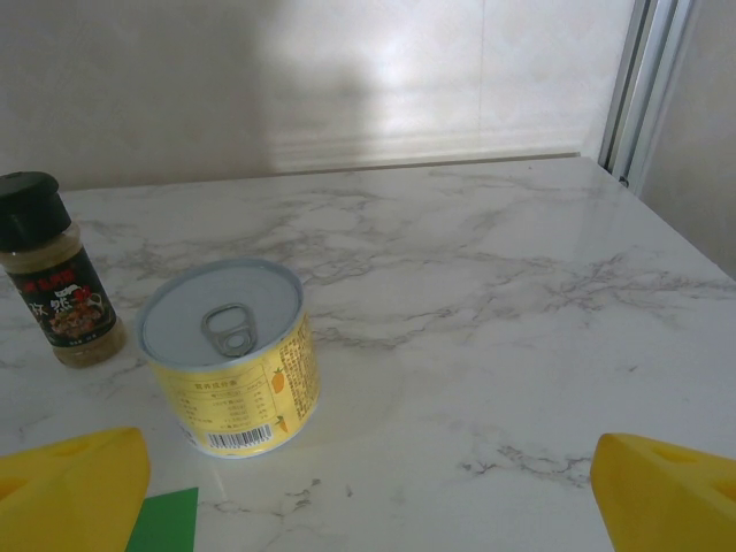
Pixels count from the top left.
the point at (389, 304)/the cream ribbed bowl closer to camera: not in the image
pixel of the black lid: (31, 212)
